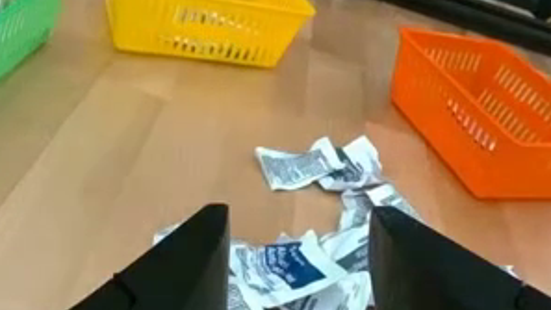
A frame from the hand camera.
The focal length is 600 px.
Q: Measure how far the spot at (227, 112) and the spot at (82, 296) are from each other. Answer in mm. Digits only.
A: 184
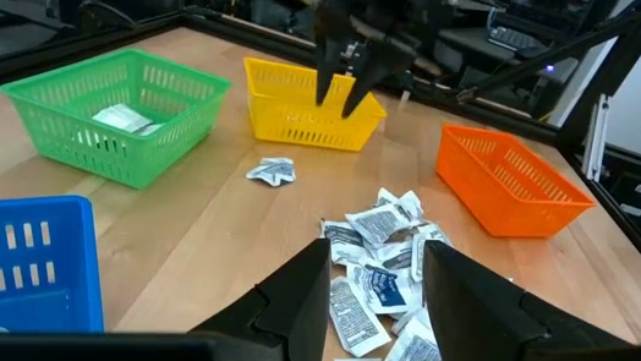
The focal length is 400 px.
Q: Measure how far the spot at (273, 329) and the spot at (264, 81) are from each other. Answer in mm. Digits only.
A: 454
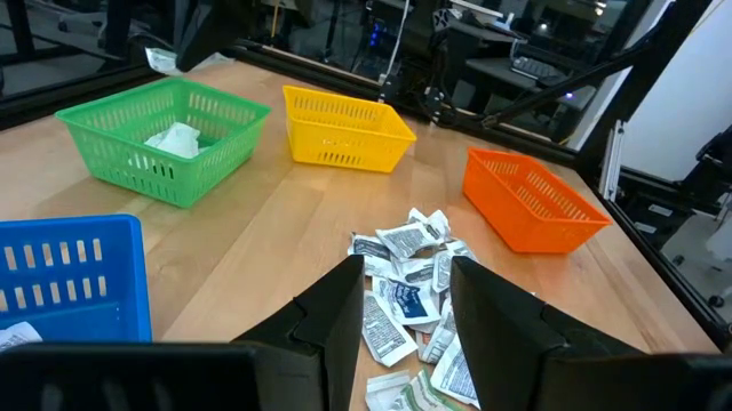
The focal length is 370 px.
Q: Measure how far the spot at (684, 131) and the spot at (30, 72) are from each other. Answer in mm. Digits only.
A: 3322
